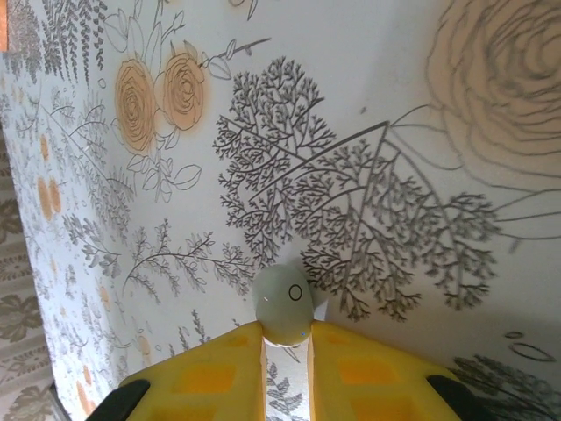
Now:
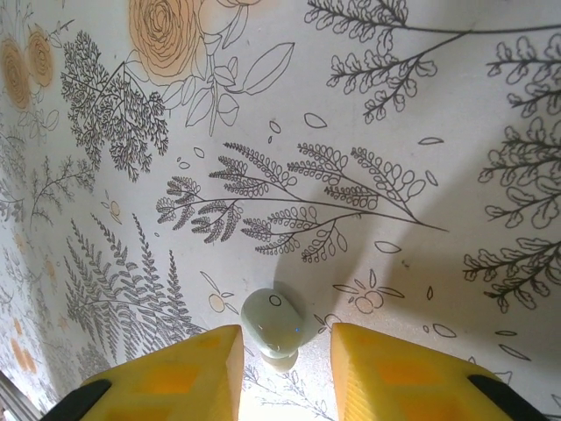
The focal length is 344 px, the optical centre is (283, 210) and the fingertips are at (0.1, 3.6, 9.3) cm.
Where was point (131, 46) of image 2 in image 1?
[422, 99]
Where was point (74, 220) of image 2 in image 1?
[199, 314]
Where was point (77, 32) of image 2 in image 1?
[272, 60]
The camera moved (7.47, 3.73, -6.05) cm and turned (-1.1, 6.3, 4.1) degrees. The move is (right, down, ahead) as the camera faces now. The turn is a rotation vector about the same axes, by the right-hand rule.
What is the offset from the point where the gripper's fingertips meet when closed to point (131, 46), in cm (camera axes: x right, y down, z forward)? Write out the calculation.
Same point in image 1: (422, 99)
Lens distortion: small
Corrected for the turn = (422, 99) rotated by (1.1, -6.3, -4.1) degrees = (372, 88)
Shift in x = 372 - 131 = 241 px
Pixels from centre = 372 - 283 = 89 px
Depth = (focal length * move right - pixels from centre * move ahead) / shift = (344 * 7.47 - 89 * (-6.05)) / 241 = (2569.68 - (-538.45)) / 241 = 3108.13 / 241 = 12.9 cm
Right of the camera = (x - centre x) * depth / focal length = (131 - 283) * 12.9 / 344 = -5.7 cm
Down from the camera = (y - centre y) * depth / focal length = (46 - 210) * 12.9 / 344 = -6.1 cm
Offset = (right, down, depth) - fingertips = (-5.7, -6.1, 12.9) - (0.1, 3.6, 9.3) = (-5.8, -9.7, 3.6) cm
Between the fingers? no
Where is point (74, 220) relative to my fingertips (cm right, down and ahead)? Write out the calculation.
Same point in image 1: (199, 314)
Lens distortion: small
Corrected for the turn = (199, 314) rotated by (1.1, -6.3, -4.1) degrees = (166, 317)
Shift in y = 317 - 220 = 97 px
Pixels from centre = 317 - 210 = 107 px
Depth = (focal length * move down - pixels from centre * move ahead) / shift = (344 * 3.73 - 107 * (-6.05)) / 97 = (1283.12 - (-647.35)) / 97 = 1930.47 / 97 = 19.9 cm
Right of the camera = (x - centre x) * depth / focal length = (74 - 283) * 19.9 / 344 = -12.1 cm
Down from the camera = (y - centre y) * depth / focal length = (220 - 210) * 19.9 / 344 = 0.6 cm
Offset = (right, down, depth) - fingertips = (-12.1, 0.6, 19.9) - (0.1, 3.6, 9.3) = (-12.2, -3.0, 10.6) cm
Between the fingers? no
